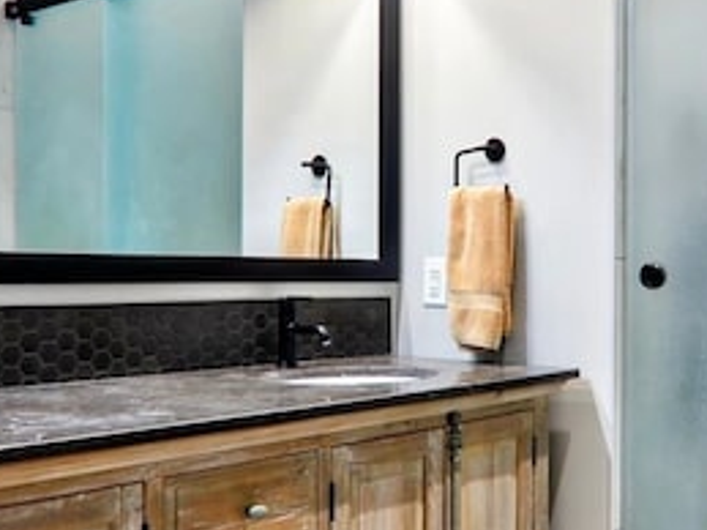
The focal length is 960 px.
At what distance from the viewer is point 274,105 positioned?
2337 millimetres

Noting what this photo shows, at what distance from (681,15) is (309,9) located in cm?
91

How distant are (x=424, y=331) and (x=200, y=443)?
1.15 m

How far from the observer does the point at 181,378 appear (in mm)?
2010

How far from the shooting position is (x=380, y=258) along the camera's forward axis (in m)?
2.49

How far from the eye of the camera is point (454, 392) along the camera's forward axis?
5.86ft

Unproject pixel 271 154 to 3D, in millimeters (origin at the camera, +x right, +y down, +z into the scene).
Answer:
(-184, -259, 2319)

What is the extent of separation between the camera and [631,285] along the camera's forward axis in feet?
6.86

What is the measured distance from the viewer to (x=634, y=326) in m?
2.09

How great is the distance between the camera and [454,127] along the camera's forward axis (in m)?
2.40

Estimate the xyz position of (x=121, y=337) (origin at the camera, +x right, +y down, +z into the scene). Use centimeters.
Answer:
(-45, 14, 199)

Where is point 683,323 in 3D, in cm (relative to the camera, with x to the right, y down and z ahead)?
(71, 13, 201)

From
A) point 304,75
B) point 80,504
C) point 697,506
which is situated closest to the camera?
point 80,504

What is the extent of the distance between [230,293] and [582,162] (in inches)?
33.3

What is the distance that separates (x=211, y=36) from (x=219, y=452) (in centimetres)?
109

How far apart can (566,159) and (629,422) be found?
0.61m

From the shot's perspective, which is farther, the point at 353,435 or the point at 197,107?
the point at 197,107

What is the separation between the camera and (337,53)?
8.07 feet

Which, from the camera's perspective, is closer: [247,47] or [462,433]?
[462,433]

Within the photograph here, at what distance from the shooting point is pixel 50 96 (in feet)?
6.29

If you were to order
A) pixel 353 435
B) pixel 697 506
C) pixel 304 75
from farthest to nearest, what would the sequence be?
pixel 304 75
pixel 697 506
pixel 353 435

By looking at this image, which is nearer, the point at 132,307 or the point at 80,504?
the point at 80,504

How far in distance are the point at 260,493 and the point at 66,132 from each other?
84cm
